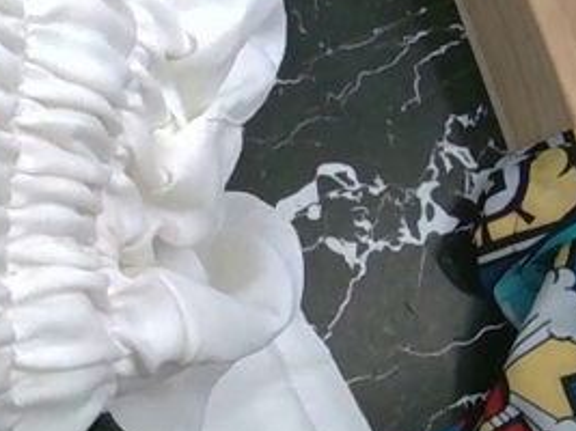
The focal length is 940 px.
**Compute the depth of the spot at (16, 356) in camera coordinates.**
Estimated at 3.3 in.

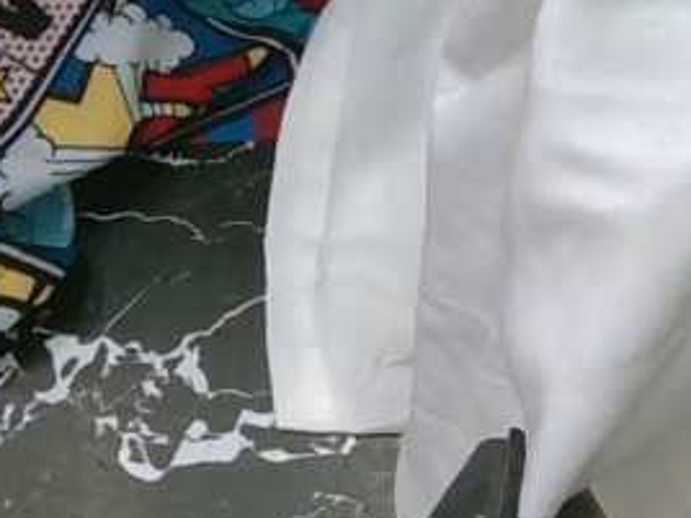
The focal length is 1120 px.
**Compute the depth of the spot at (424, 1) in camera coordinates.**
Estimated at 16.8 in.

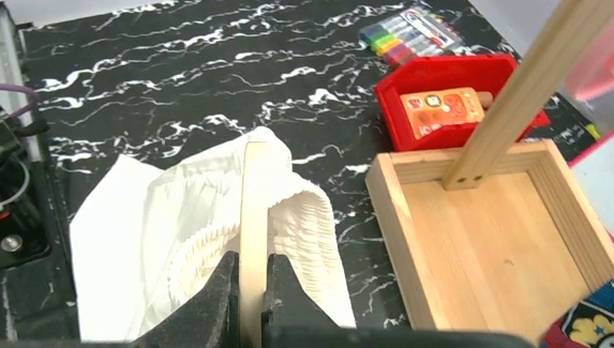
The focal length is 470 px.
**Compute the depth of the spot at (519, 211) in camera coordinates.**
Estimated at 23.0 in.

